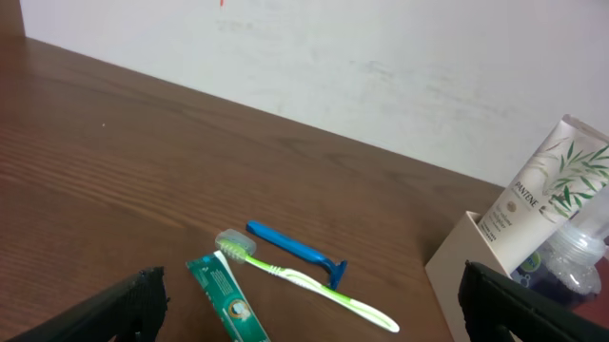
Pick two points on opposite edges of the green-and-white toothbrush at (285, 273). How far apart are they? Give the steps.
Real size ≈ 18.6 cm
Edge pixels: (216, 242), (398, 326)
Size in the image = √((398 − 216)² + (326 − 242)²) = 200 px
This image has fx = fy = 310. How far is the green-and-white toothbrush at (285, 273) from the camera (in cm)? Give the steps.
Distance from the camera = focal length × real size ÷ size in the image = 310 × 18.6 ÷ 200 = 28.8 cm
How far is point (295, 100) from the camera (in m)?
0.597
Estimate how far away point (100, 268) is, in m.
0.253
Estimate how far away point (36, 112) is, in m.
0.399
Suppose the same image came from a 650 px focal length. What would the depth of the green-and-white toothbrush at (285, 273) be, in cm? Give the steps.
Distance from the camera = focal length × real size ÷ size in the image = 650 × 18.6 ÷ 200 = 60.5 cm
